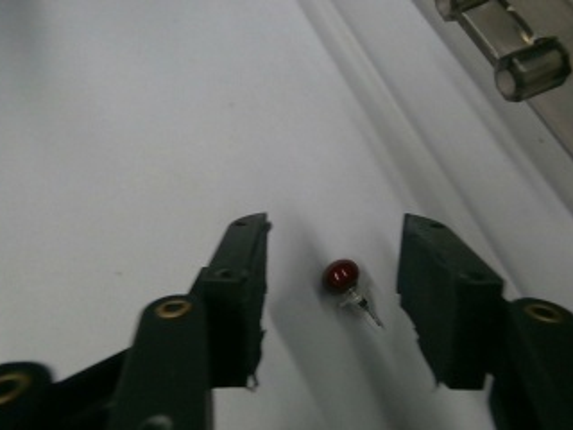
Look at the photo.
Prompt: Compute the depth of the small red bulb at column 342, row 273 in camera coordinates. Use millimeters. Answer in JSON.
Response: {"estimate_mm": 107}

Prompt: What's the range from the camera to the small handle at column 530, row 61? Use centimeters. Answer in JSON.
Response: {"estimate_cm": 7.8}

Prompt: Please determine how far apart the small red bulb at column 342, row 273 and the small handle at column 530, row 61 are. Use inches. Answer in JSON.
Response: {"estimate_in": 2.6}

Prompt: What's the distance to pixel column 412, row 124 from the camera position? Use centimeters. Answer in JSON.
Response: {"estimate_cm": 13.1}

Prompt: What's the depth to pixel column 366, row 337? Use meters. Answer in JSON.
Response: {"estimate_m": 0.109}

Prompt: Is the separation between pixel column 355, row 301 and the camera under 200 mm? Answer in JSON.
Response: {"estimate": true}

